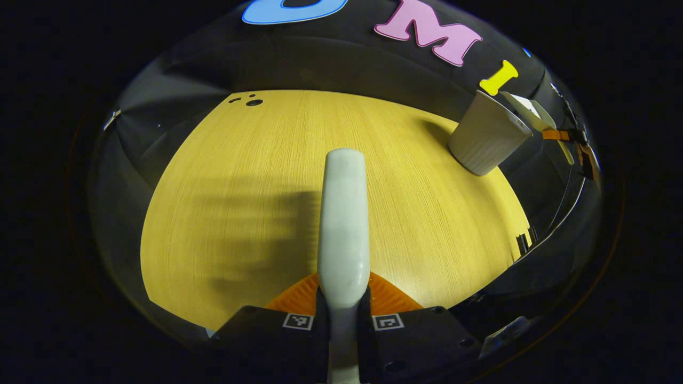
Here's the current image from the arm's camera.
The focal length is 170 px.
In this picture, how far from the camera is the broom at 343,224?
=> 12.0 centimeters
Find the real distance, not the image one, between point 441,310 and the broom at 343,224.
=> 9.4 centimeters
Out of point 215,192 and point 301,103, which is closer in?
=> Point 215,192
